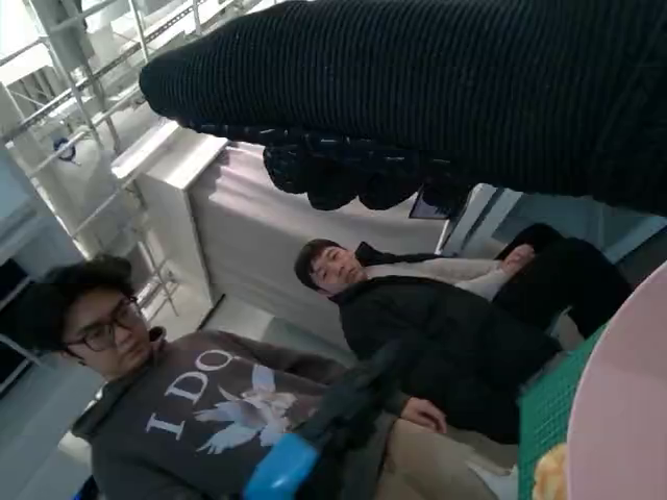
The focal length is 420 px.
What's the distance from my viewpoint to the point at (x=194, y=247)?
406 centimetres

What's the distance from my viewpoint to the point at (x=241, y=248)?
395 centimetres

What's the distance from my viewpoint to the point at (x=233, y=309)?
503 centimetres

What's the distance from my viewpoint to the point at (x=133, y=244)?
393 centimetres

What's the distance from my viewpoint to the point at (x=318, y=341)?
489 centimetres

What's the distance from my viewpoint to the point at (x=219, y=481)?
71 centimetres

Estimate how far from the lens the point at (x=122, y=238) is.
370 centimetres

